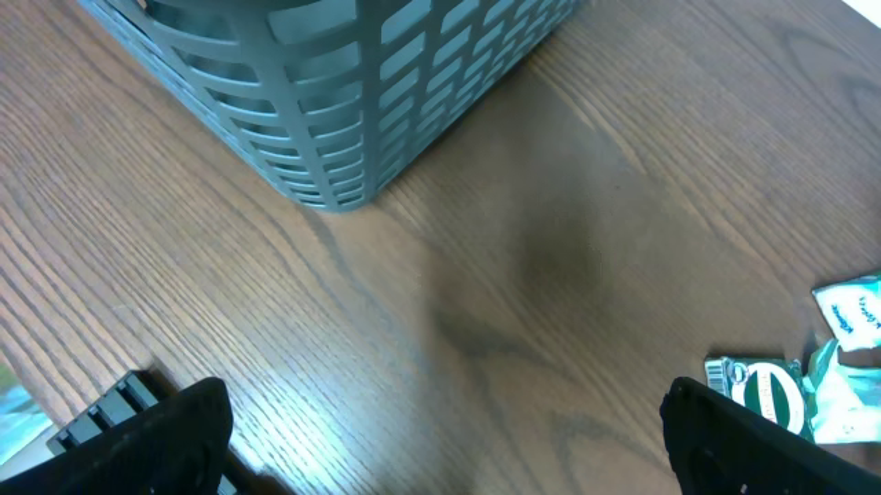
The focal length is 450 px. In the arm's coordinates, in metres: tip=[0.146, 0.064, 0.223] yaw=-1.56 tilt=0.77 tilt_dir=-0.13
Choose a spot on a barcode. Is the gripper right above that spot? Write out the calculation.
Barcode: at (713, 366)
Spot straight below the gripper: (397, 394)
Error right in the picture: about 0.238 m
Error up in the picture: about 0.021 m
Picture right, in the arm's axes = (cos(yaw), sin(yaw)) = (cos(-1.56), sin(-1.56)) = (0.011, -1.000)
Picture up, in the arm's axes = (-sin(yaw), cos(yaw)) = (1.000, 0.011)
Move = error right * picture right + error up * picture up = 0.238 * (0.011, -1.000) + 0.021 * (1.000, 0.011) = (0.024, -0.238) m
Target = tip + move = (0.146, 0.064) + (0.024, -0.238) = (0.170, -0.174) m
Distance to move = sqrt(0.024^2 + (-0.238)^2) = 0.239 m
Lined up (within 0.02 m)? 0.239 >= 0.02, so no
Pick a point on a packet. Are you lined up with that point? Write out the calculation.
Packet: at (848, 300)
Spot straight below the gripper: (397, 394)
Error right in the picture: about 0.358 m
Error up in the picture: about 0.074 m
Picture right, in the arm's axes = (cos(yaw), sin(yaw)) = (cos(-1.56), sin(-1.56)) = (0.011, -1.000)
Picture up, in the arm's axes = (-sin(yaw), cos(yaw)) = (1.000, 0.011)
Move = error right * picture right + error up * picture up = 0.358 * (0.011, -1.000) + 0.074 * (1.000, 0.011) = (0.078, -0.357) m
Target = tip + move = (0.146, 0.064) + (0.078, -0.357) = (0.224, -0.293) m
Distance to move = sqrt(0.078^2 + (-0.357)^2) = 0.365 m
Lined up (within 0.02 m)? 0.365 >= 0.02, so no
